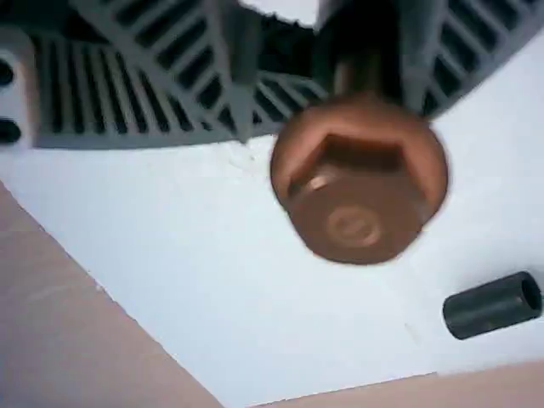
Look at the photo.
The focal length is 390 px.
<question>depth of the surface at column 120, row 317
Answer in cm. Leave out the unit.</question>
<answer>20.9</answer>
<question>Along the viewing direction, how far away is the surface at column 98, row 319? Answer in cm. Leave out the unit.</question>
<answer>20.5</answer>
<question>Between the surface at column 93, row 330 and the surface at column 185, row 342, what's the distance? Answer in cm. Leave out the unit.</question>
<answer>4.8</answer>
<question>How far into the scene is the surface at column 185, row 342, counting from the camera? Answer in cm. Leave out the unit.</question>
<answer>21.3</answer>
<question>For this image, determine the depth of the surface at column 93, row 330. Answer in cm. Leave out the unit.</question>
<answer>20.2</answer>
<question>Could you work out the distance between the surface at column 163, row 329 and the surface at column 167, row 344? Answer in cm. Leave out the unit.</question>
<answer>0.8</answer>
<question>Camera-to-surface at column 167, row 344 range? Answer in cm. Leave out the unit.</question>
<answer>20.9</answer>
